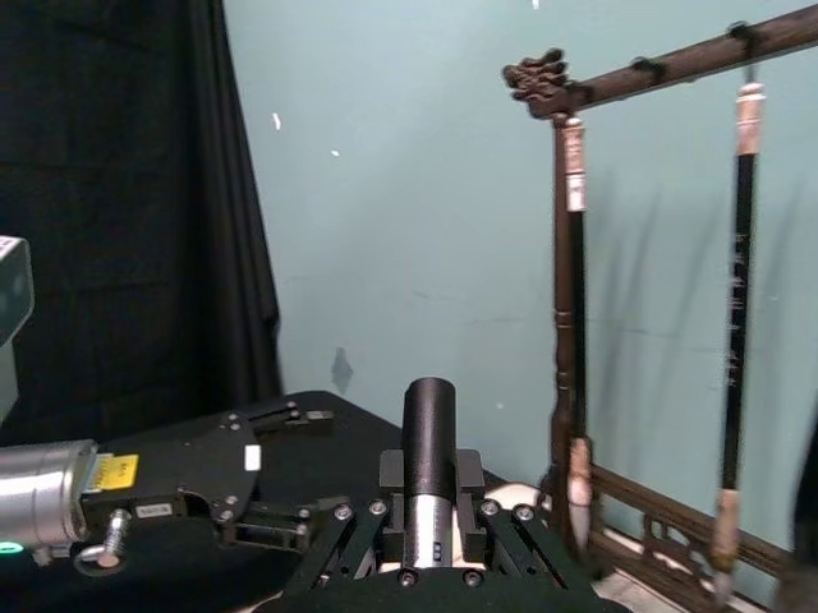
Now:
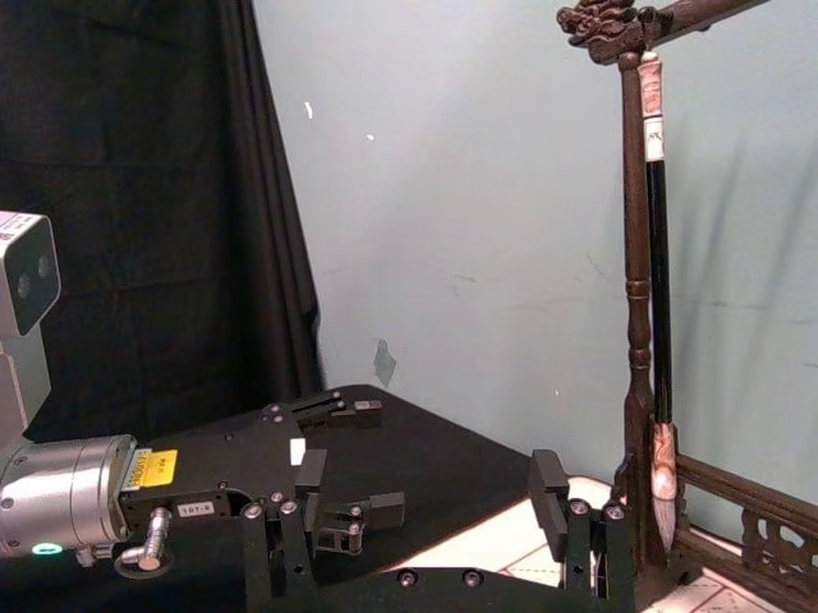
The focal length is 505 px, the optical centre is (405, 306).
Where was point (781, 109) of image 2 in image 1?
[690, 166]
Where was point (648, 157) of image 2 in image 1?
[570, 208]
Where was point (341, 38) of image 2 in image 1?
[311, 56]
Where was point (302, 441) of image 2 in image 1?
[257, 447]
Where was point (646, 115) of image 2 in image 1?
[568, 172]
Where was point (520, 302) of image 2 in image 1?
[469, 319]
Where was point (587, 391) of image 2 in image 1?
[526, 405]
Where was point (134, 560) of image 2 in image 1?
[94, 557]
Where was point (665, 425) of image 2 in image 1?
[581, 440]
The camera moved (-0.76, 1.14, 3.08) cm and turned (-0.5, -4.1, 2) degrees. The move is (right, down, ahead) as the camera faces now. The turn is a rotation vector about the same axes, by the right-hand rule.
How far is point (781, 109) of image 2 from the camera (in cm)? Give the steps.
Match in image 1: (690, 166)
Lens distortion: small
With the camera's turn undone = (690, 166) rotated by (0.5, 4.1, -2) degrees = (735, 144)
Shift in x = 735 - 781 = -46 px
Pixels from centre = 735 - 405 = 330 px
Depth = (focal length × move right - pixels from centre × move ahead) / shift = (505 × (-0.76) - 330 × 3.08) / (-46) = (-383.8 - 1016.4) / (-46) = -1400.2 / (-46) = 30.4 cm
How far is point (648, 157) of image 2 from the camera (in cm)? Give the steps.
Match in image 1: (570, 208)
Lens distortion: small
With the camera's turn undone = (570, 208) rotated by (0.5, 4.1, -2) degrees = (608, 194)
Shift in x = 608 - 648 = -40 px
Pixels from centre = 608 - 405 = 203 px
Depth = (focal length × move right - pixels from centre × move ahead) / shift = (505 × (-0.76) - 203 × 3.08) / (-40) = (-383.8 - 625.24) / (-40) = -1009.04 / (-40) = 25.2 cm
